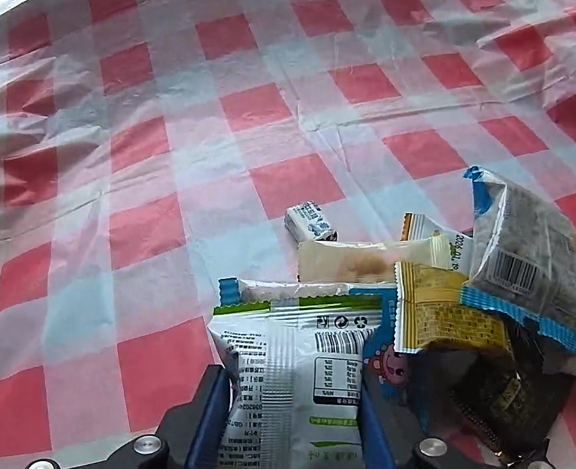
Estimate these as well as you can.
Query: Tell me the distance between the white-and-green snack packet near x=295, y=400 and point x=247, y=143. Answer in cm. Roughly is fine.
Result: It comes to 24cm.
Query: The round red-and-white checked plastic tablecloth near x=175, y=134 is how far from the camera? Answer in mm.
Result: It's about 319mm away.
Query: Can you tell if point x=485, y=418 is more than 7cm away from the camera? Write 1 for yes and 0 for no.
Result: 1
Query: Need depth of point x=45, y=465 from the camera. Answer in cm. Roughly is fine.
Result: 6cm.
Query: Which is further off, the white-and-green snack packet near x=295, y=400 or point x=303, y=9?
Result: It would be point x=303, y=9.
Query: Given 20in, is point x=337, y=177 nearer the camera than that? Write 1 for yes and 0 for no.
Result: 1
